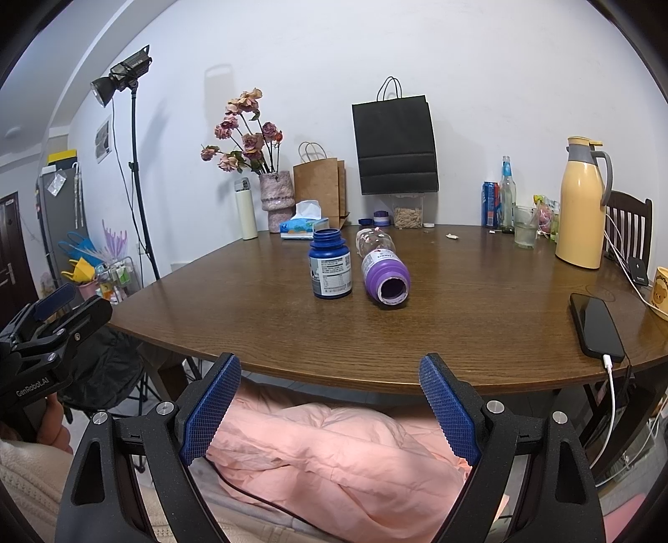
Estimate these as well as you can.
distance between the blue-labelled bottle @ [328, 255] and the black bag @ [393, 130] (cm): 57.7
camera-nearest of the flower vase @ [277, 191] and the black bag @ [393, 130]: black bag
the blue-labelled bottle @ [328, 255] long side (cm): 10.3
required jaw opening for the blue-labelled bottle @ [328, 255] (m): 0.060
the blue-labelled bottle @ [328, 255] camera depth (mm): 363
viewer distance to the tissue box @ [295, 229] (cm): 79.0
